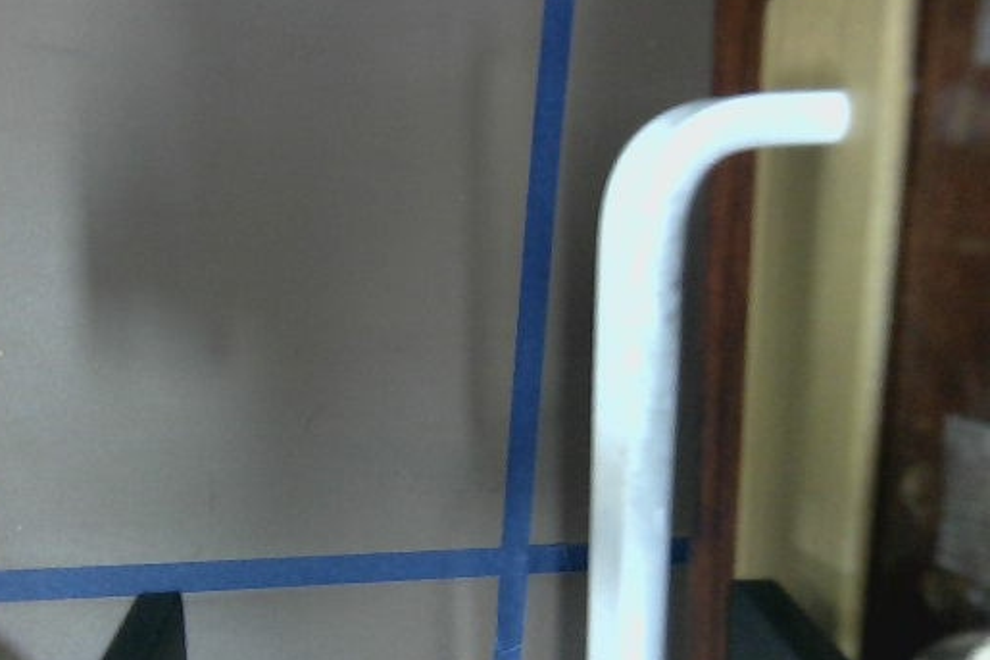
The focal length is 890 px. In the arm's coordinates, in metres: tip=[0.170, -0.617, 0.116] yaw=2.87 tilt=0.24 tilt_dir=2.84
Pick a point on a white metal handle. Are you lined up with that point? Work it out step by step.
White metal handle: pixel (664, 166)
Spot straight below the gripper: (329, 425)
Offset right in the image: about 0.023 m
Offset up in the image: about 0.077 m
Image right, in the arm's axes = (cos(yaw), sin(yaw)) = (cos(2.87), sin(2.87)) = (-0.963, 0.268)
Image up, in the arm's axes = (-sin(yaw), cos(yaw)) = (-0.268, -0.963)
Move = offset right * image right + offset up * image up = 0.023 * (-0.963, 0.268) + 0.077 * (-0.268, -0.963) = (-0.043, -0.068) m
Goal = tip + move = (0.170, -0.617) + (-0.043, -0.068) = (0.127, -0.685) m
Distance to move = sqrt((-0.043)^2 + (-0.068)^2) = 0.080 m
Lined up (within 0.02 m)? 0.080 >= 0.02, so no
